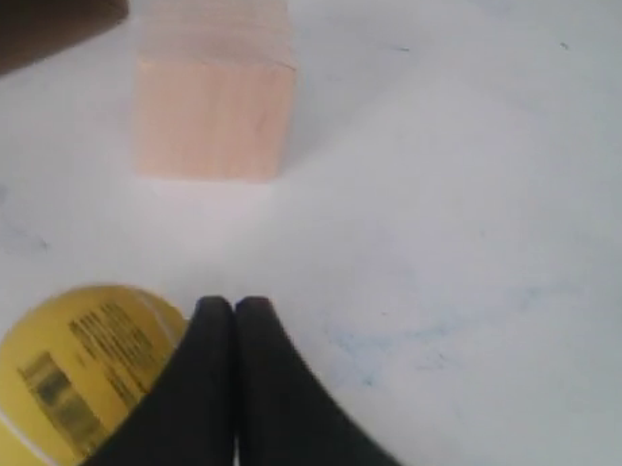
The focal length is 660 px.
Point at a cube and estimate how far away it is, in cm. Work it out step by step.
Position in the image: (217, 70)
Edge pixels: (136, 80), (293, 88)
Size in the image = √((293 − 136)² + (88 − 80)²) = 157 px
Actual size ≈ 5.6 cm
Distance from the camera = focal length × actual size ÷ size in the image = 660 × 5.6 ÷ 157 = 23.5 cm
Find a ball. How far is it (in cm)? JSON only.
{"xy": [29, 420], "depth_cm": 14.0}
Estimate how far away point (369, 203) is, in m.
0.27
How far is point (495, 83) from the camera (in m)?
0.35
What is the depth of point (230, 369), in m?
0.09
